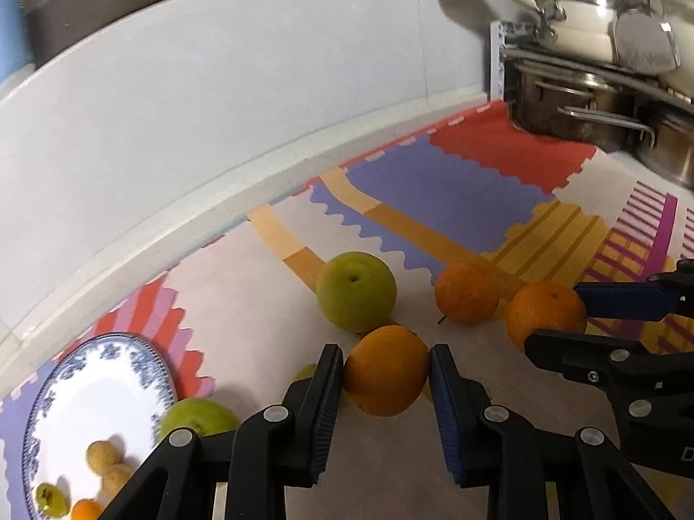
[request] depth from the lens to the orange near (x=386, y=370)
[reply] around 11.5 centimeters
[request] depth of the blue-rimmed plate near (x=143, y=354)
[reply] around 19.1 centimeters
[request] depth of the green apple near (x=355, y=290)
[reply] around 18.0 centimeters
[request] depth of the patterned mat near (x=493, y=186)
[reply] around 31.7 centimeters
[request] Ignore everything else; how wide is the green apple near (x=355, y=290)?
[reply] around 4.7 centimeters
